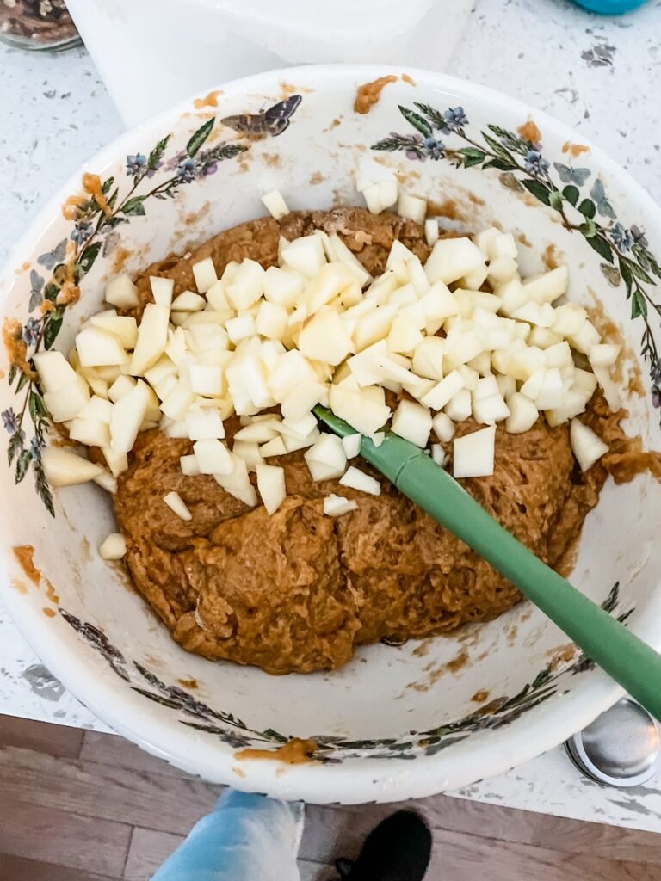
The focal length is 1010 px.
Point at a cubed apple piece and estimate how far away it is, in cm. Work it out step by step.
Pixel: (129, 417)
Edges: (115, 452), (142, 381)
Size in pixels = sqrt((142 - 115)^2 + (452 - 381)^2) = 76 px
True size: about 2.8 cm
Depth = focal length * true size / size in pixels = 1010 * 2.8 / 76 = 37.2 cm
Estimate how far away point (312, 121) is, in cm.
37.6
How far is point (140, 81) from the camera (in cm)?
39.4
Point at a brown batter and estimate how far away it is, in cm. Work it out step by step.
Pixel: (343, 557)
Edges: (127, 548), (648, 465)
Size in pixels = sqrt((648 - 127)^2 + (548 - 465)^2) = 528 px
True size: about 19.3 cm
Depth = focal length * true size / size in pixels = 1010 * 19.3 / 528 = 36.9 cm
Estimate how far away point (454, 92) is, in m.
0.358
